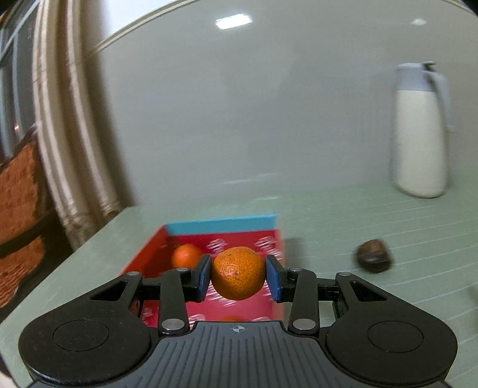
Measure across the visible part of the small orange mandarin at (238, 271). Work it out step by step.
Actual size ≈ 3.4 cm
Opposite edges: (238, 246), (238, 300)
Size in pixels = 300 - 246 = 54 px
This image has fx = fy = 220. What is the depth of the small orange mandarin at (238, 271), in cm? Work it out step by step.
Depth = focal length * actual size / size in pixels = 220 * 3.4 / 54 = 13.9 cm
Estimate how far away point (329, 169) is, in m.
0.481
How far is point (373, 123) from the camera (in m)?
0.410
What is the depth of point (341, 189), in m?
0.441
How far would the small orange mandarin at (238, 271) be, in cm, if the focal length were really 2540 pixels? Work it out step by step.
Depth = focal length * actual size / size in pixels = 2540 * 3.4 / 54 = 159.9 cm
